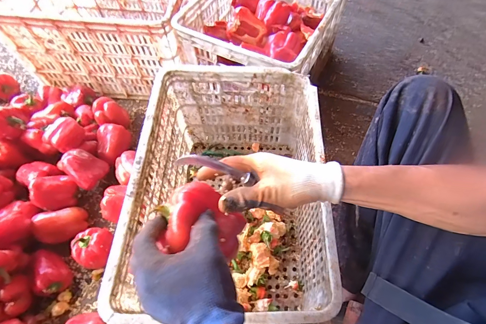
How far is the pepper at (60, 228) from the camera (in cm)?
66.7
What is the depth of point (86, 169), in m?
0.67
